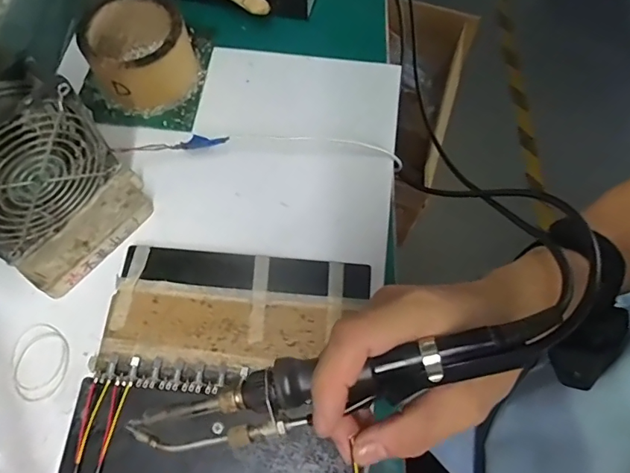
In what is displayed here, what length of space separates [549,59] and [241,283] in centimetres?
164.4

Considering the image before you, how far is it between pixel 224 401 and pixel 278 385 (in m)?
0.029

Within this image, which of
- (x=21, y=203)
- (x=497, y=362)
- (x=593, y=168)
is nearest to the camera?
(x=497, y=362)

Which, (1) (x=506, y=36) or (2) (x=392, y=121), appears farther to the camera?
(1) (x=506, y=36)

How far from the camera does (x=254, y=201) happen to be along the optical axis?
0.429 meters

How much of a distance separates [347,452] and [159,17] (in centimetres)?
45.3

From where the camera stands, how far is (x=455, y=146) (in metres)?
1.329

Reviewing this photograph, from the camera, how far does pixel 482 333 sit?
20.6cm

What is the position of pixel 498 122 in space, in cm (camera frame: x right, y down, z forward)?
(55.7, -34.5, 140.6)

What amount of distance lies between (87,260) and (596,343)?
382 mm

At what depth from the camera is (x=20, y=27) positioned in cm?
53.9

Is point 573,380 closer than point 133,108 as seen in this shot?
Yes

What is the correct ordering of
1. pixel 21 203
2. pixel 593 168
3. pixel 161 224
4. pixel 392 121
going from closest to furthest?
pixel 21 203 → pixel 161 224 → pixel 392 121 → pixel 593 168

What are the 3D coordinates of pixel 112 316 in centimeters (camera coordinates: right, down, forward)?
(-16.5, 6.5, 37.6)

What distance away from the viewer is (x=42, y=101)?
304mm

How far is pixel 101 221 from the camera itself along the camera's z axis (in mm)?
394

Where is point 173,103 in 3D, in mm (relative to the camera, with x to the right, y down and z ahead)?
(-144, -135, 470)

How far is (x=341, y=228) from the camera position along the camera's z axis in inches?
16.31

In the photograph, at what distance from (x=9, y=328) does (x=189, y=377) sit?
0.512 feet

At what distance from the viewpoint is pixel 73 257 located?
382 mm

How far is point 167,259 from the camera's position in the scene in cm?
39.5

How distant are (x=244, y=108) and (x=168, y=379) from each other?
0.875ft

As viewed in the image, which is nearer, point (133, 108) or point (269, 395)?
point (269, 395)
